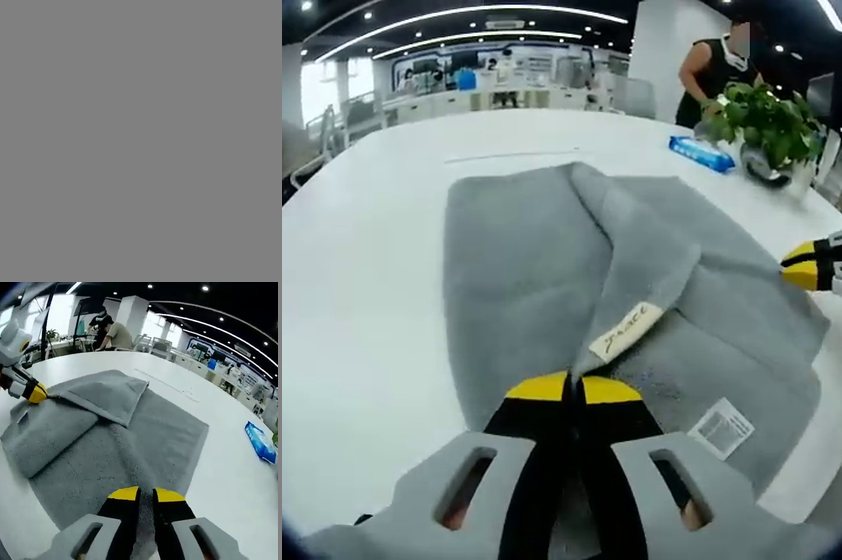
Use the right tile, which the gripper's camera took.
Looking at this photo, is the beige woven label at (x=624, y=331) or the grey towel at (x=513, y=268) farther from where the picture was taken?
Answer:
The grey towel.
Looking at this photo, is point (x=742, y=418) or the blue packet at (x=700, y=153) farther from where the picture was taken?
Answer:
The blue packet at (x=700, y=153).
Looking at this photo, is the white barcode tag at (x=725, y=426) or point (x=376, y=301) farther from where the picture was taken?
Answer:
Point (x=376, y=301).
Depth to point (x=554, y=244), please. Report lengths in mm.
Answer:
193 mm.
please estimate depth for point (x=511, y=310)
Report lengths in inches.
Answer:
6 in.
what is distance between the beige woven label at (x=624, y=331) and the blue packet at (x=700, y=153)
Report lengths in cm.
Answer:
55 cm.
